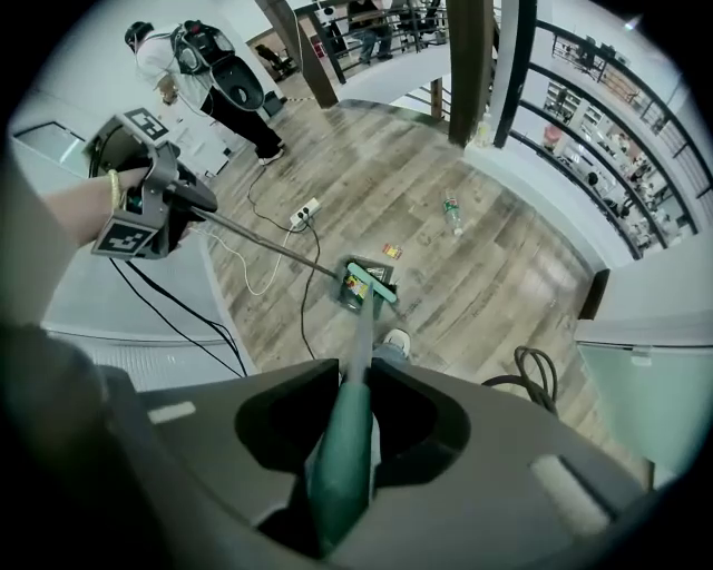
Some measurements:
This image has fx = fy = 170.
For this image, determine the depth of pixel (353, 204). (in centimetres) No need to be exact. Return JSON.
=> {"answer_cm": 93}
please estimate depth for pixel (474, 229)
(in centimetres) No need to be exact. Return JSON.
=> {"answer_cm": 70}
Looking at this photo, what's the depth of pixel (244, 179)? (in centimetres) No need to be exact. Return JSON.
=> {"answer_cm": 143}
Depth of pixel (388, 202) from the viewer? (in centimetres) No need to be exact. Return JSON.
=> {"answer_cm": 87}
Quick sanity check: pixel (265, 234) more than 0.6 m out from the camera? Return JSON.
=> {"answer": true}
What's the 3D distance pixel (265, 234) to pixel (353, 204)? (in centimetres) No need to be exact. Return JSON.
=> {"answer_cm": 67}
